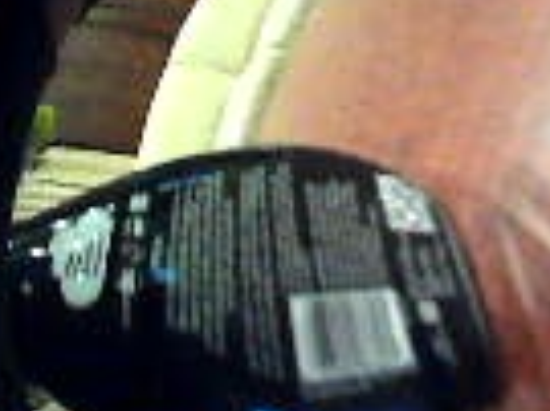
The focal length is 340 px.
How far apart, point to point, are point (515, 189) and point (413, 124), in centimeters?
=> roughly 7.0 cm
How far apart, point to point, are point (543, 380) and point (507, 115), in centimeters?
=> roughly 9.2 cm
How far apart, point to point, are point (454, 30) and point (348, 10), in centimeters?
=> roughly 20.2 cm
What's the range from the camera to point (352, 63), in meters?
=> roughly 0.241 m
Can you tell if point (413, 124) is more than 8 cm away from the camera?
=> yes
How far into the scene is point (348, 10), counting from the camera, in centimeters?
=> roughly 30.6 cm
